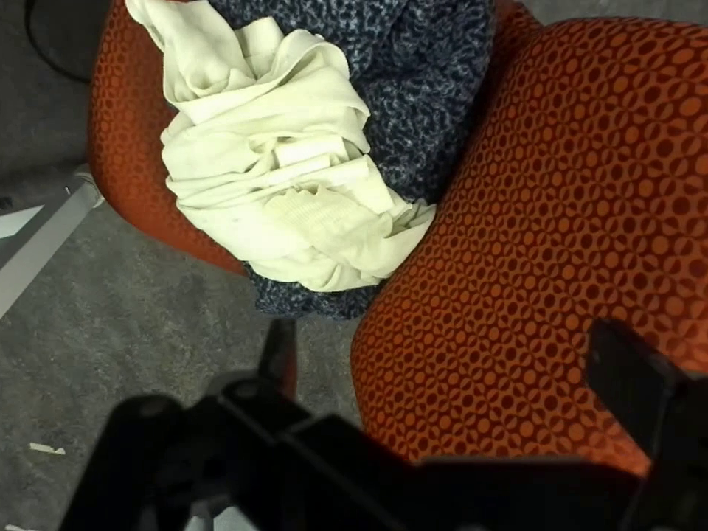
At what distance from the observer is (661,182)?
1.221 ft

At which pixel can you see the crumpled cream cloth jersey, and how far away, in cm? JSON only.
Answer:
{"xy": [281, 161], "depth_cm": 54.1}

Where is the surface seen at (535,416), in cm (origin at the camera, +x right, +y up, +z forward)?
(14.8, -12.4, 45.0)

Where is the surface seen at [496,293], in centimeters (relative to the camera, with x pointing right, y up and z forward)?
(13.4, -2.7, 51.3)

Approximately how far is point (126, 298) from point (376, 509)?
4.768 ft

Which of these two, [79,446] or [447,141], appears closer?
[447,141]

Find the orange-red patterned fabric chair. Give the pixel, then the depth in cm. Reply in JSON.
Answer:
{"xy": [525, 266], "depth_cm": 48.8}

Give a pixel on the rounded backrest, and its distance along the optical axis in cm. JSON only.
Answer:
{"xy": [590, 228], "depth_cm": 42.6}

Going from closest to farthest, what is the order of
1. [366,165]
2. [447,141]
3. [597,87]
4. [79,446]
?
[597,87] → [366,165] → [447,141] → [79,446]

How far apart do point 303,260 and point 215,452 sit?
54.0 cm

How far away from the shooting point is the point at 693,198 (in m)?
0.355

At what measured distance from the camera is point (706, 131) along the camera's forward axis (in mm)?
348

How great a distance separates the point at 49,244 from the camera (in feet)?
3.056

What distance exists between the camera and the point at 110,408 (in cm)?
156.3

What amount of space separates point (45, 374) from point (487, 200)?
1.418 m

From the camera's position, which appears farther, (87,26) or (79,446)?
(79,446)

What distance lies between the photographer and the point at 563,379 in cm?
43.5

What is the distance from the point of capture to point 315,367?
5.226ft

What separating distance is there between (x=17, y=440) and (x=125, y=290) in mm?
648

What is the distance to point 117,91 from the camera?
694 millimetres
